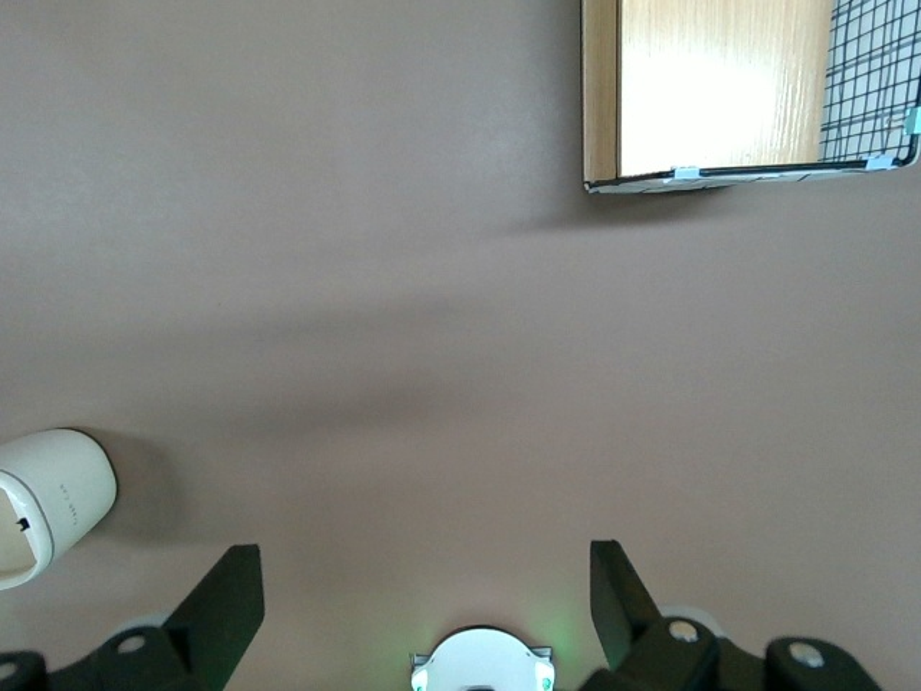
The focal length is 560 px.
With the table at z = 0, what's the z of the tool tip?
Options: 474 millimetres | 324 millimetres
474 millimetres
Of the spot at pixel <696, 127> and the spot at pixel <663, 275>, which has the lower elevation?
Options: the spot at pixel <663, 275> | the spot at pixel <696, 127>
the spot at pixel <663, 275>
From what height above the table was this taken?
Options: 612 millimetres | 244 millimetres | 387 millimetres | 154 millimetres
612 millimetres
